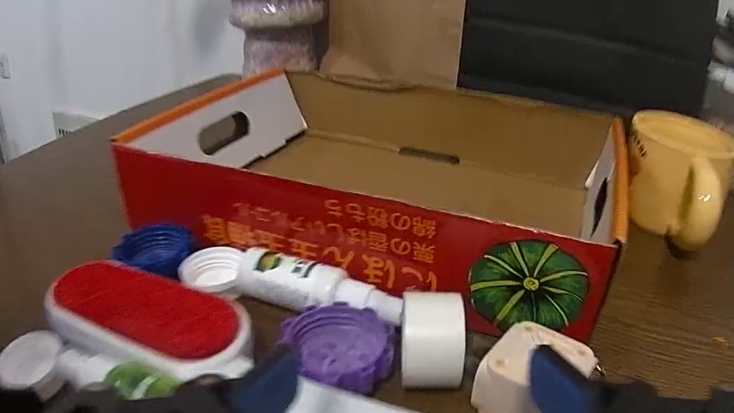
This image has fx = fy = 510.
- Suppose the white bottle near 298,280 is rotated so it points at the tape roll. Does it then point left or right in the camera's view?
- Right
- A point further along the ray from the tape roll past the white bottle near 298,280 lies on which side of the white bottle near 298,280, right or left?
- Left
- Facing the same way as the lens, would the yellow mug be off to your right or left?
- Right
